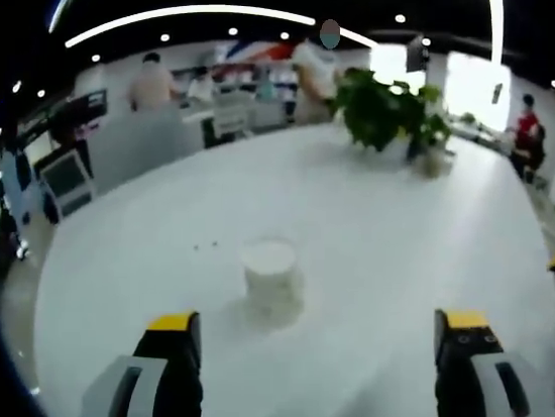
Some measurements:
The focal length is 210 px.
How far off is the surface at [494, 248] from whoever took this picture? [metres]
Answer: Roughly 0.246 meters.
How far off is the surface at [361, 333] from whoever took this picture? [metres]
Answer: Roughly 0.190 meters.
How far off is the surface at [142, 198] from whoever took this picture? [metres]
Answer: Roughly 0.537 meters.
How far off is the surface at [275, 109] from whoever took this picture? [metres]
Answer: Roughly 2.719 meters.
